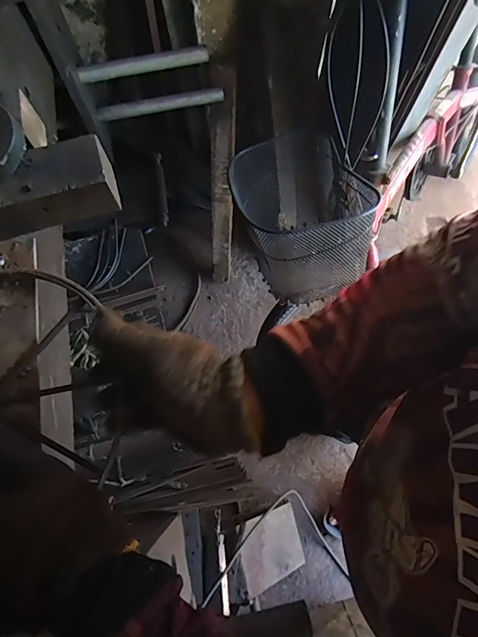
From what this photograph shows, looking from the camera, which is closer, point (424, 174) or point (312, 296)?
point (312, 296)

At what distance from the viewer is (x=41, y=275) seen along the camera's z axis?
1.163 ft

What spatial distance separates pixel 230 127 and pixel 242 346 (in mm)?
642

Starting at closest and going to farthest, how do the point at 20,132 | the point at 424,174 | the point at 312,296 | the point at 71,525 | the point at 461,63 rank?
the point at 71,525 → the point at 20,132 → the point at 312,296 → the point at 461,63 → the point at 424,174

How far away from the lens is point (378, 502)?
324mm

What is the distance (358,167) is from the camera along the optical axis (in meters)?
0.78

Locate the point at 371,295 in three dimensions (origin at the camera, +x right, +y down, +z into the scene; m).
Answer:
(0.097, -0.017, 0.303)

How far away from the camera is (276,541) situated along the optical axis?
1.05 metres

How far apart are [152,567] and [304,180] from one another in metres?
0.95

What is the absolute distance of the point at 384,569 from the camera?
298mm

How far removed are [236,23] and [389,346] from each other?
0.85 meters

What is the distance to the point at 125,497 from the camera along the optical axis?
81.0 cm

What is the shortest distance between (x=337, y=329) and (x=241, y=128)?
0.89 m

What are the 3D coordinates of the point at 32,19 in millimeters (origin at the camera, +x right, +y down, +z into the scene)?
(-282, -409, 566)

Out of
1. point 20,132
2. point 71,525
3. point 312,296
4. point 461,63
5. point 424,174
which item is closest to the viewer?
point 71,525

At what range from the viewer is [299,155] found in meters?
1.03

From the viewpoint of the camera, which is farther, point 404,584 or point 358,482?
point 358,482

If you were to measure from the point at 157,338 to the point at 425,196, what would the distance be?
1.43 metres

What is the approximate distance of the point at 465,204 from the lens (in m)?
1.50

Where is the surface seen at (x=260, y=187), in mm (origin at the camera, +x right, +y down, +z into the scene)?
(57, -348, 1095)

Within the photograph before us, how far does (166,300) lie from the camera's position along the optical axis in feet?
4.43

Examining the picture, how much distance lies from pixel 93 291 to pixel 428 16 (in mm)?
792

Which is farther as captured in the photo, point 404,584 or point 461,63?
point 461,63
